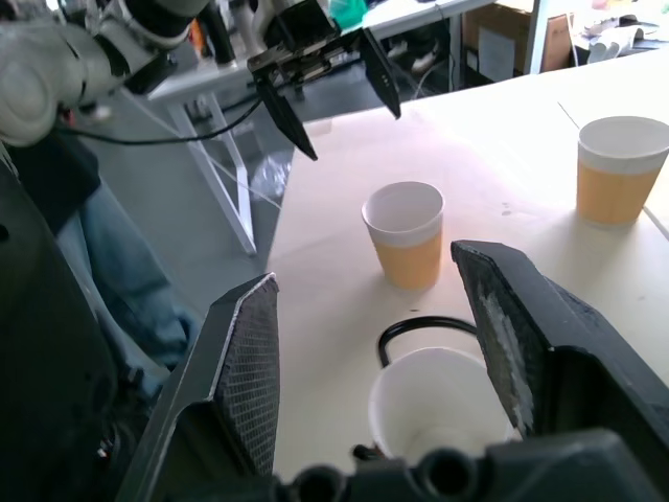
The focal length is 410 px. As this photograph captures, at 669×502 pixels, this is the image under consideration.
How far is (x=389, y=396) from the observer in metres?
0.236

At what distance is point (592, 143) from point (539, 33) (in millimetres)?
1134

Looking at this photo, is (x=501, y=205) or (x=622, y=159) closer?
(x=622, y=159)

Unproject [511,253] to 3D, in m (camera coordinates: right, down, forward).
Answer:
(0.034, 0.000, 0.077)

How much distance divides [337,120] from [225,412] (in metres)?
0.687

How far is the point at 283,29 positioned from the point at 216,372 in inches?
12.20

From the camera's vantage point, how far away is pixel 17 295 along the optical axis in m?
0.262

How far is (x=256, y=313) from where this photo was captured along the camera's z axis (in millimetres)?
84

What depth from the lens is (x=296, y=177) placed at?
605mm

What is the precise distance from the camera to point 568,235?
15.94 inches

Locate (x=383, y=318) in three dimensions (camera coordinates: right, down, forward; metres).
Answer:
(0.048, 0.061, 0.378)

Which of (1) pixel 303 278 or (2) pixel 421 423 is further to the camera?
(1) pixel 303 278

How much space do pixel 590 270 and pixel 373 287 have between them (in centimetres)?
19.7

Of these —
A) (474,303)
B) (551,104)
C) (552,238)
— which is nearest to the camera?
(474,303)

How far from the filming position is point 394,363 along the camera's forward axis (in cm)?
23.1

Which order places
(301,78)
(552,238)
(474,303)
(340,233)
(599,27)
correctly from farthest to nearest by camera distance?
(599,27), (340,233), (552,238), (301,78), (474,303)

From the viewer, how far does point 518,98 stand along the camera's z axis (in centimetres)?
62.1

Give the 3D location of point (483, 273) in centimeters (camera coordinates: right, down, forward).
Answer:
(2.9, 0.4, 7.9)

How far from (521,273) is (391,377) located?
17.4 cm

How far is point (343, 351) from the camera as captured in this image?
14.11 inches

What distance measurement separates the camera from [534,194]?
18.06 inches

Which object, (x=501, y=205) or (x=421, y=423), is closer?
(x=421, y=423)

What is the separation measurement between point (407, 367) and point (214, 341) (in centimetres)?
18.4
